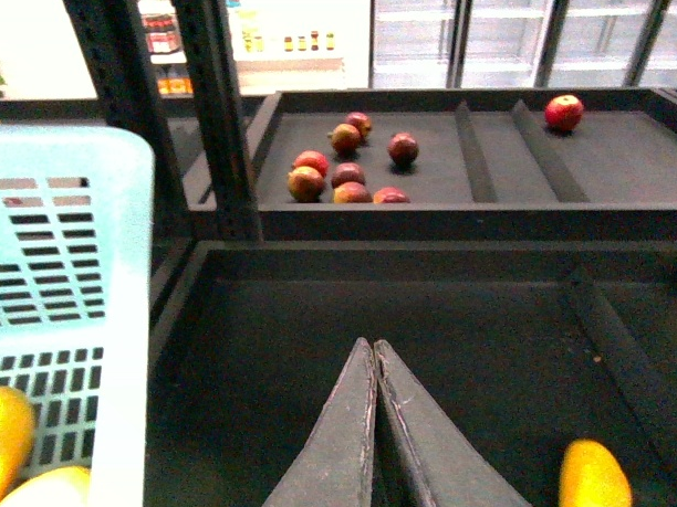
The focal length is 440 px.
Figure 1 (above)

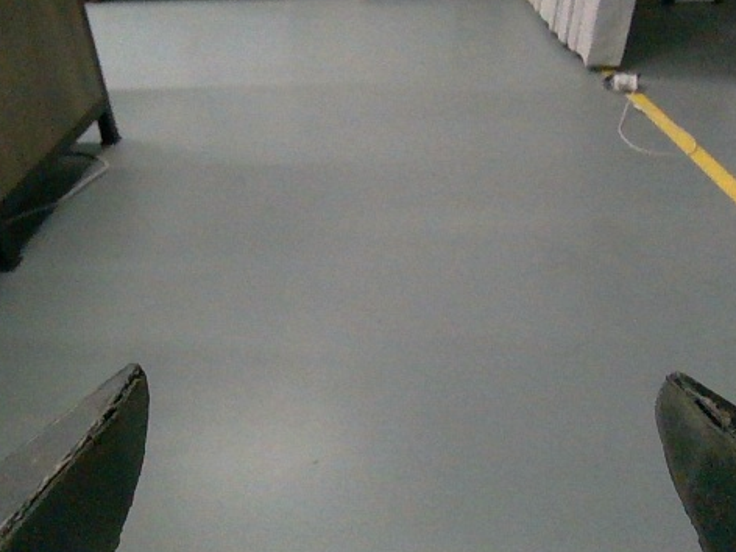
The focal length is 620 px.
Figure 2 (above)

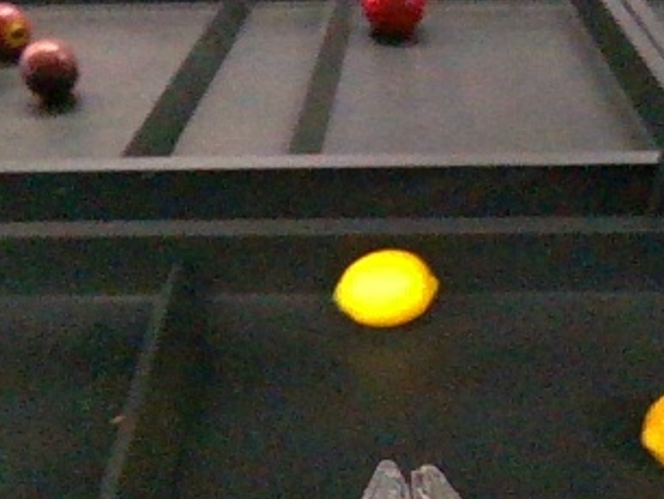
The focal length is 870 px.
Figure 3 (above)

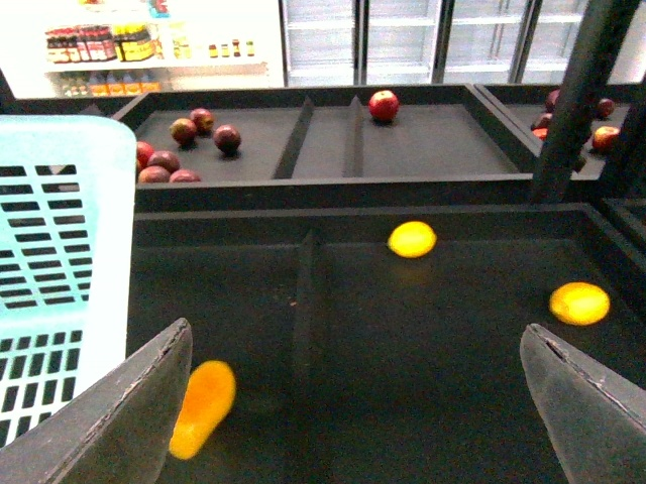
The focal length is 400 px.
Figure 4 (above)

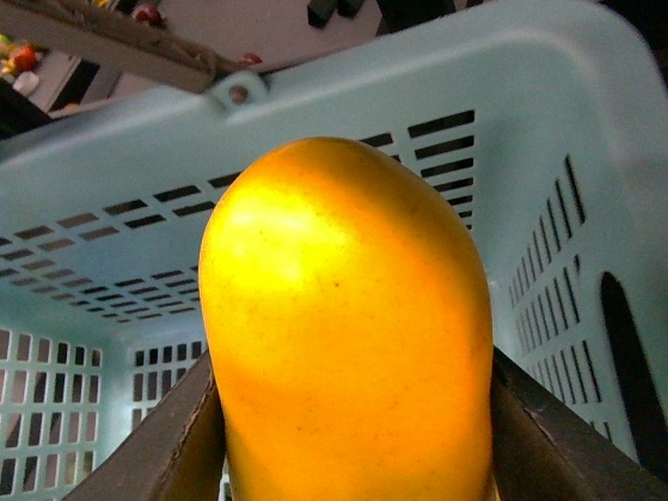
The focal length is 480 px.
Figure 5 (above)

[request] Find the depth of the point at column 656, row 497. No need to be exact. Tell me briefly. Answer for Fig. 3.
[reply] 612 mm from the camera.
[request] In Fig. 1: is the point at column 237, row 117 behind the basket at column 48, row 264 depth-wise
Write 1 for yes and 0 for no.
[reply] 1
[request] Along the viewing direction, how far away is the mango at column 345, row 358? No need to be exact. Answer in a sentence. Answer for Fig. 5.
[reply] That's 69 mm.
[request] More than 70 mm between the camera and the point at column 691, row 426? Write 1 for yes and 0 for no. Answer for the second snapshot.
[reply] 1
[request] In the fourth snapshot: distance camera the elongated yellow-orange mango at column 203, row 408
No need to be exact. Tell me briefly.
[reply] Somewhere near 443 mm.
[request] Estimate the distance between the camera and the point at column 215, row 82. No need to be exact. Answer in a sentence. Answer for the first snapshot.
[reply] It's about 660 mm away.
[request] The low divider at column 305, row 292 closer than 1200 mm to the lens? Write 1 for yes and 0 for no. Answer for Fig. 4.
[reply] 1
